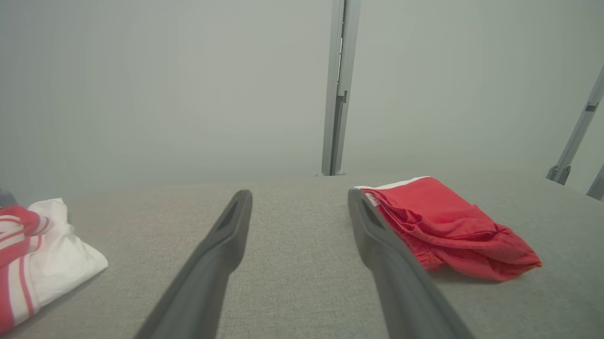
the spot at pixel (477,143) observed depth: 0.852 metres.
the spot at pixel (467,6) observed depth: 0.660 metres.
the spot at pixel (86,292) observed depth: 0.226 metres.
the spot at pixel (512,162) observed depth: 0.910 metres.
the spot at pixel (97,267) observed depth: 0.248 metres.
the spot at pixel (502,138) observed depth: 0.858 metres.
